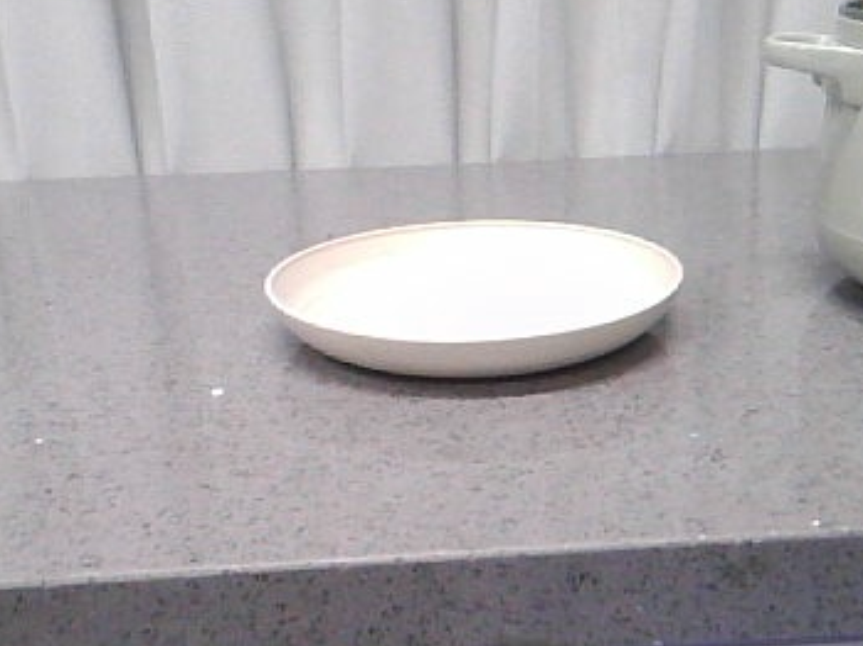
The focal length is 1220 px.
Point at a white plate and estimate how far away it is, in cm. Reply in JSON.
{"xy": [469, 299], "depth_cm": 61.0}
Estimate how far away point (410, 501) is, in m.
0.42
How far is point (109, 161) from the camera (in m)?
0.96
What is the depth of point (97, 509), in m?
0.42
